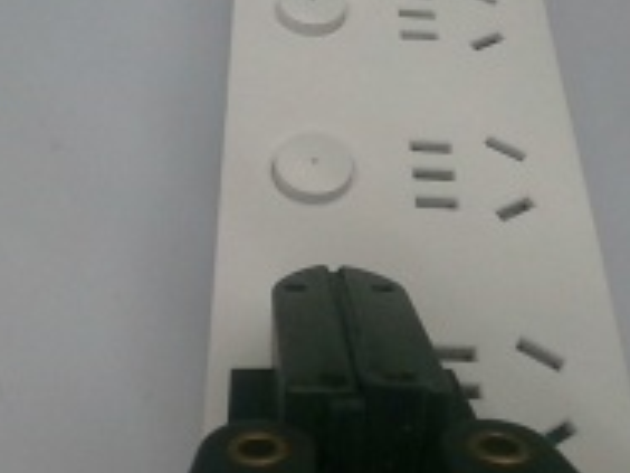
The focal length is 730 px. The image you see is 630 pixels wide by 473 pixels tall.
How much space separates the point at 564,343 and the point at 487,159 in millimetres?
38

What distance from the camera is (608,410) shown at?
0.11 metres

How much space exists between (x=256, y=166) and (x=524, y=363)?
2.23 inches

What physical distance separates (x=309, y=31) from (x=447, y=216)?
0.164 ft

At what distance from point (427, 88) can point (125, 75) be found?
0.08 metres

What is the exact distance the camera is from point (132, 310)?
0.15 metres

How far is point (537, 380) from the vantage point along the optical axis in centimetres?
11.5

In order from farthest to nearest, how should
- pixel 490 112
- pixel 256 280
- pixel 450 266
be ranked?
pixel 490 112 → pixel 450 266 → pixel 256 280

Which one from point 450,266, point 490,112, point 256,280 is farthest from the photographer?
point 490,112

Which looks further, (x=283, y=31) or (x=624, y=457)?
(x=283, y=31)

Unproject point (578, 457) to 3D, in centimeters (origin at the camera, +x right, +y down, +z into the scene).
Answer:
(3.9, 3.3, 10.9)

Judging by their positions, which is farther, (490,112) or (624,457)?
(490,112)

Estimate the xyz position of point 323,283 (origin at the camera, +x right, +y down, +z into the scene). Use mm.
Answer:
(1, 6, 95)

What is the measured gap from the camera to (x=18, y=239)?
0.15 m

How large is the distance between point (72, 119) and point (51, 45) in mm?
26

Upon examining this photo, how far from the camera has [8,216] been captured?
0.16 m

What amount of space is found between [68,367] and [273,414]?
7.3 centimetres

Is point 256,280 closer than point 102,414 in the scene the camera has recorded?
Yes

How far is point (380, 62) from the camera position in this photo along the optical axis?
0.15 m

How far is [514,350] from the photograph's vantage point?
0.387 feet

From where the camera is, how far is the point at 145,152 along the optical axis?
172 millimetres

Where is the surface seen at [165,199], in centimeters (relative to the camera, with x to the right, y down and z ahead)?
(-3.4, -0.8, 16.5)

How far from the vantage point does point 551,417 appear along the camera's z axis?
11.2 centimetres
